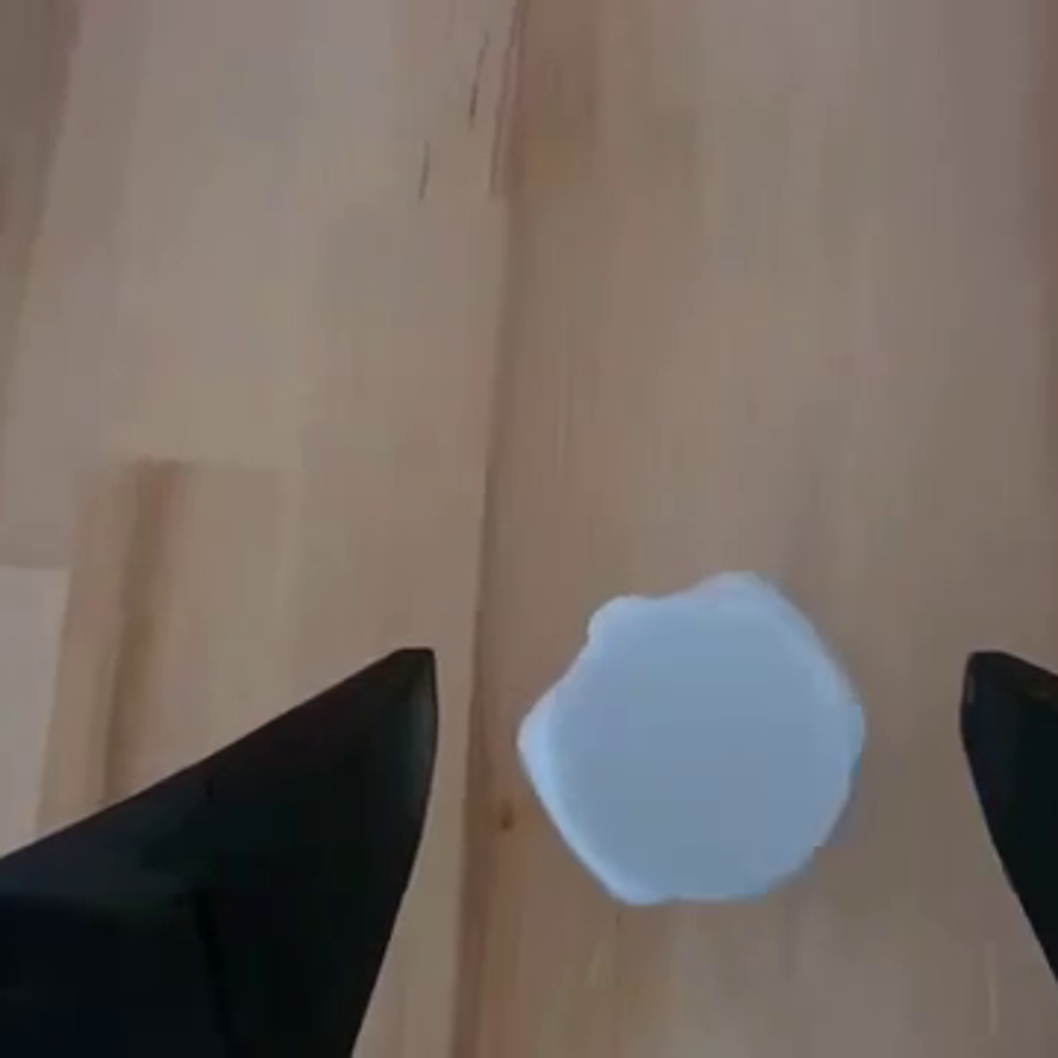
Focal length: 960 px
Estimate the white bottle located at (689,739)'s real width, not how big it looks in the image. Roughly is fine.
0.04 m
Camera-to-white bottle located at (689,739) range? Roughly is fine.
0.12 m
